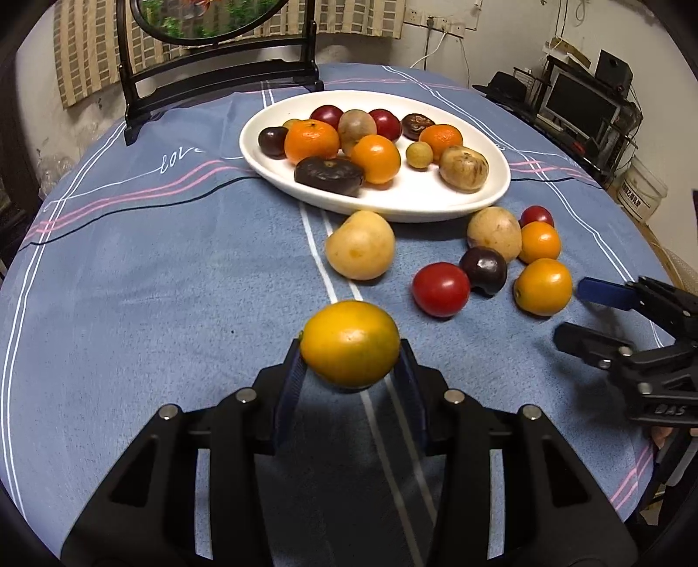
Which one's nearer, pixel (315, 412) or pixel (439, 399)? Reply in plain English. Comparing how far pixel (315, 412) and pixel (439, 399) are from the camera, the nearer is pixel (439, 399).
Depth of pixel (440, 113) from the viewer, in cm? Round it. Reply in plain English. From the lens, pixel (440, 113) is about 28 centimetres away.
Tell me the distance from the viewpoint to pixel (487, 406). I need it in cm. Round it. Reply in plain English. Pixel (487, 406) is at a depth of 11 centimetres.
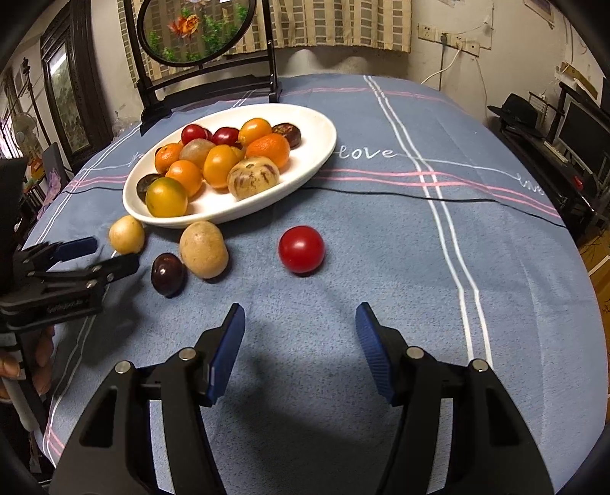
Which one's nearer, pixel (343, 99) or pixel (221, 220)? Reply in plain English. Comparing how far pixel (343, 99) and pixel (221, 220) are from the camera, the nearer is pixel (221, 220).
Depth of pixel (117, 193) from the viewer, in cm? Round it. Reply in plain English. From the lens, pixel (117, 193) is about 26 centimetres away.
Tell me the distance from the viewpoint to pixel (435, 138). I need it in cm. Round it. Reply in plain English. Pixel (435, 138) is at a depth of 26 centimetres.
